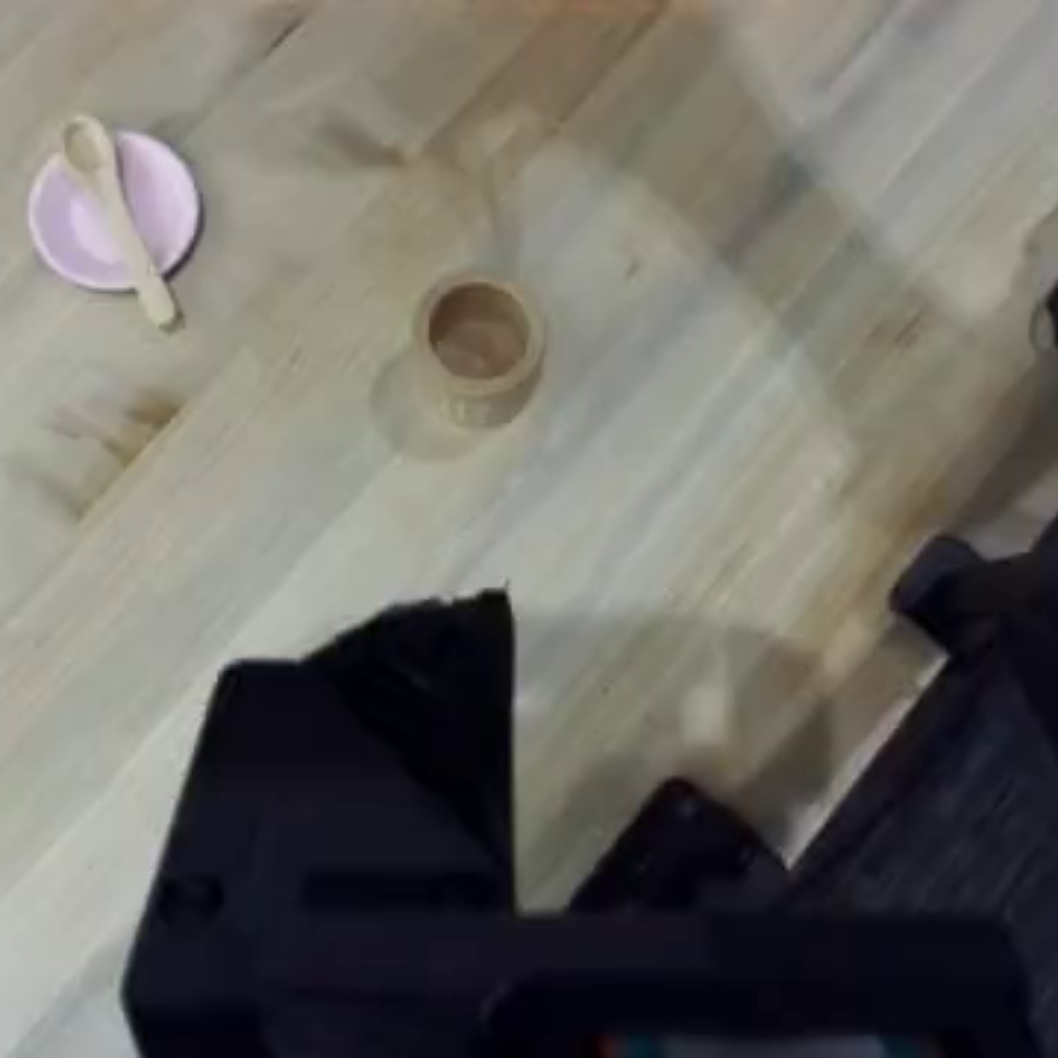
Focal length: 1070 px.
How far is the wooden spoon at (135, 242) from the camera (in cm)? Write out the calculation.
True size ≈ 11.6 cm
Edge pixels: (73, 118), (178, 328)
Size in pixels = √((178 - 73)² + (328 - 118)²) = 235 px
Depth = focal length · true size / size in pixels = 1070 · 11.6 / 235 = 52.8 cm
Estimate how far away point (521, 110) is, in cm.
53.7
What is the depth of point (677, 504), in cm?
51.4
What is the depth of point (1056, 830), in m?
1.298
